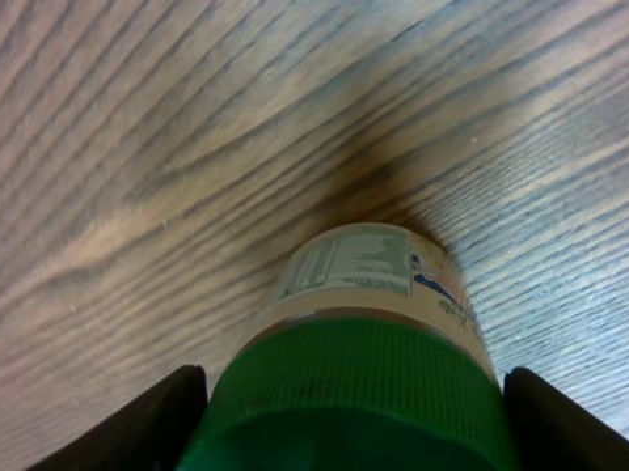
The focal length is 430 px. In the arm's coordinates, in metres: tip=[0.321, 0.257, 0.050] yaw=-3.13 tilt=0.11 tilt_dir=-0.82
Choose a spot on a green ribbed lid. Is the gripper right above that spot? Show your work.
Green ribbed lid: at (351, 394)
Spot straight below the gripper: (370, 278)
Offset right in the picture ≈ 0.001 m
Offset up in the picture ≈ 0.019 m, ignoring height (the point only appears below the landing spot because of the viewpoint)
Picture right, in the arm's axes = (cos(yaw), sin(yaw)) = (cos(-3.13), sin(-3.13)) = (-1.000, -0.012)
Picture up, in the arm's axes = (-sin(yaw), cos(yaw)) = (0.012, -1.000)
Move = offset right · picture right + offset up · picture up = 0.001 · (-1.000, -0.012) + 0.019 · (0.012, -1.000) = (-0.001, -0.019) m
New position = tip + move = (0.321, 0.257) + (-0.001, -0.019) = (0.320, 0.238) m
Length of the move = √((-0.001)² + (-0.019)²) = 0.019 m
Lined up (within 0.02 m)? 0.019 < 0.02, so yes
